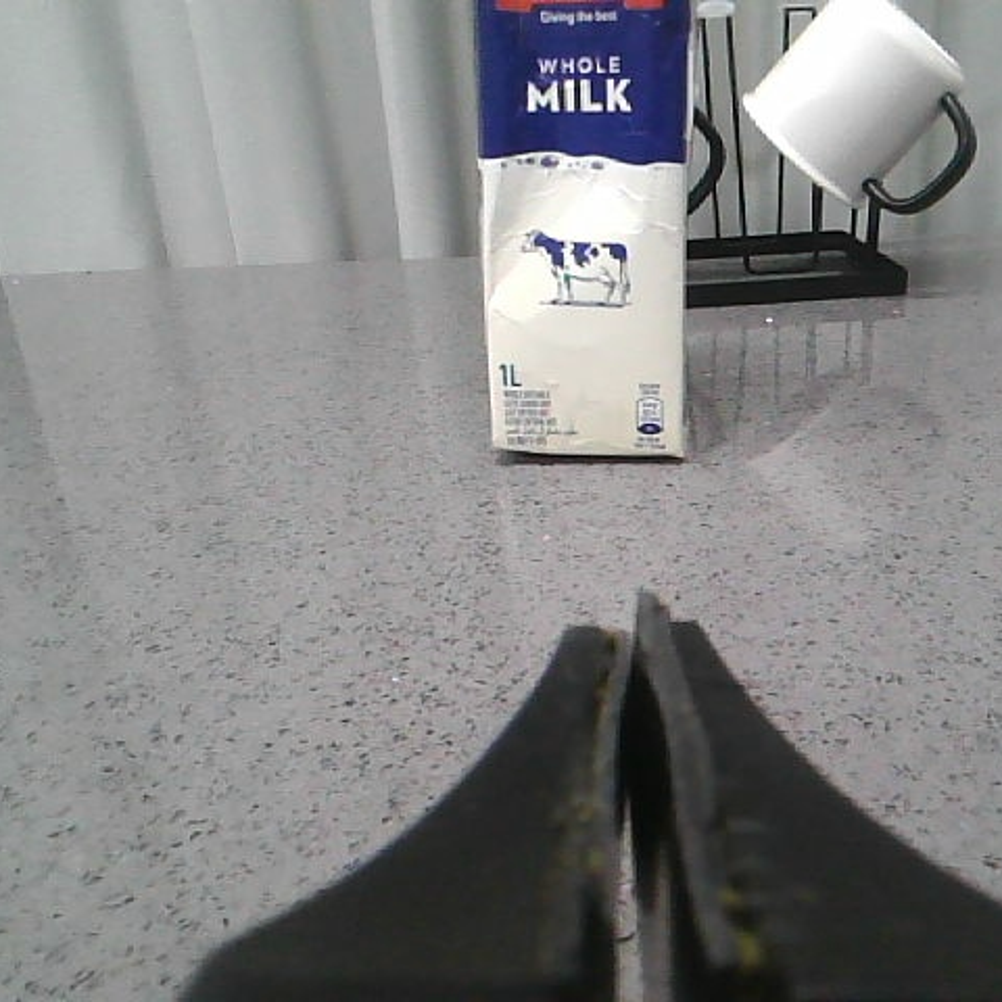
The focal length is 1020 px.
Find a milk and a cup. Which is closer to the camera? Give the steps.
Milk: at (581, 82), depth: about 34.0 cm
Cup: at (865, 78), depth: about 52.8 cm
Depths: 34.0 < 52.8
Answer: milk
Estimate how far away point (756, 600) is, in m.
0.30
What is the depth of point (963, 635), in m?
0.28
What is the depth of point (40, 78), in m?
0.70
